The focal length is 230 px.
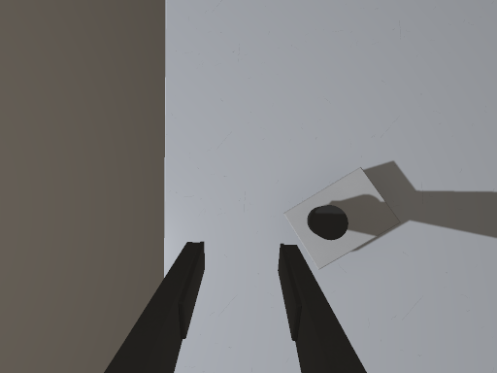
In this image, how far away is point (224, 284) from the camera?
23.3 cm

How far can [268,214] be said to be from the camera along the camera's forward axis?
235 mm

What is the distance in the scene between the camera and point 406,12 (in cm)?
23.9

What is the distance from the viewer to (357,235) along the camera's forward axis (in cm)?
18.3

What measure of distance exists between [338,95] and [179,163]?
0.19m

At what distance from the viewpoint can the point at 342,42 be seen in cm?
24.5

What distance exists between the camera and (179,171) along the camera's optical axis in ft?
0.84

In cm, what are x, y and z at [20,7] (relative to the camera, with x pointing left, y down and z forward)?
(42.8, -33.7, 42.4)

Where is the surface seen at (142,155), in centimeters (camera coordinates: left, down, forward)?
(36.5, -10.6, 78.2)

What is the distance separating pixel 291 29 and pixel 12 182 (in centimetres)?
51.2

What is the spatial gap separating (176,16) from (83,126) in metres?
0.41

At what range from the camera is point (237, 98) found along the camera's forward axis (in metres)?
0.26

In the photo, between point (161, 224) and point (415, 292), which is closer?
point (415, 292)

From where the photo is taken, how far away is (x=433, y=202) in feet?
0.70

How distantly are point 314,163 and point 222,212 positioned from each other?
0.11 meters

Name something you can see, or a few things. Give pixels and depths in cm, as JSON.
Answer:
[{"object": "cap", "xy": [328, 221], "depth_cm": 15.7}, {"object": "box", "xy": [359, 212], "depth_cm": 18.5}]

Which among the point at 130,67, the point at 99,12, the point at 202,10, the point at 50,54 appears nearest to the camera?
the point at 202,10

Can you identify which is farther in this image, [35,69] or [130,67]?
[130,67]
